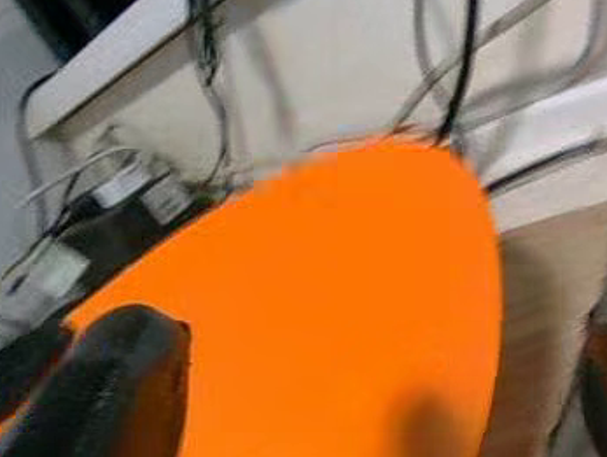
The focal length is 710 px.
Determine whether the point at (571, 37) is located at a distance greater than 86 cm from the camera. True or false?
False.
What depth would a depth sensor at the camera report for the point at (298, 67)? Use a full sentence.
The camera is separated from the point at (298, 67) by 56.4 cm.
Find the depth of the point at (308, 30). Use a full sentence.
The estimated depth of the point at (308, 30) from the camera is 53.6 cm.
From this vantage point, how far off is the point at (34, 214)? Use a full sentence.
Seen from the camera, the point at (34, 214) lies at a depth of 80.7 cm.
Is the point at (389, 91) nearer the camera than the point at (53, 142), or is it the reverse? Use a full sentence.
Between the point at (389, 91) and the point at (53, 142), the lens is nearest to the point at (389, 91).
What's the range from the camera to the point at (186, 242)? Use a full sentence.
The distance from the camera to the point at (186, 242) is 31.9 cm.
